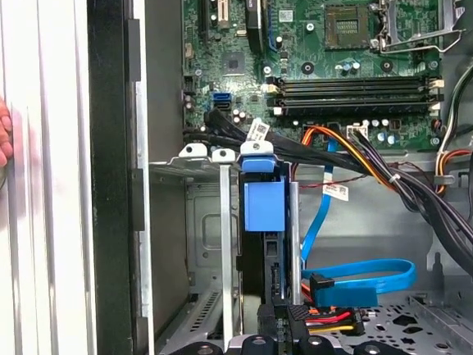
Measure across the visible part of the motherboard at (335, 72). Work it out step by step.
Real size ≈ 24.4 cm
Edges: (184, 72), (439, 72)
Apparent size = 439 - 184 = 255 px
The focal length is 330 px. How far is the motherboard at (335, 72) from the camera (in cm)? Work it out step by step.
Distance from the camera = focal length · real size / apparent size = 330 · 24.4 / 255 = 31.6 cm
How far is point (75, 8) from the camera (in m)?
0.341
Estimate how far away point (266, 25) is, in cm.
27.7
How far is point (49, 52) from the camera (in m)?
0.343
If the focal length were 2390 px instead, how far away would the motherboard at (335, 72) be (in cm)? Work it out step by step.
Distance from the camera = focal length · real size / apparent size = 2390 · 24.4 / 255 = 228.7 cm
